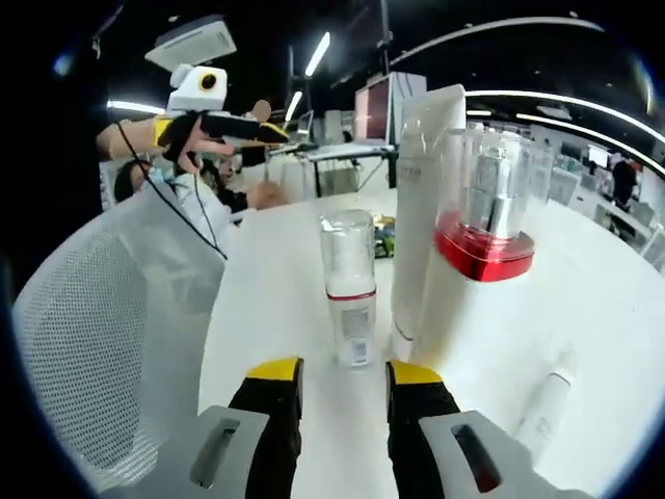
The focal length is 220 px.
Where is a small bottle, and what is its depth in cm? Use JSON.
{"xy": [347, 231], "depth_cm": 10.4}
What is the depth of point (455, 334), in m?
0.080
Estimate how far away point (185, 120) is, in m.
0.183
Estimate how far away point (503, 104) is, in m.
3.206
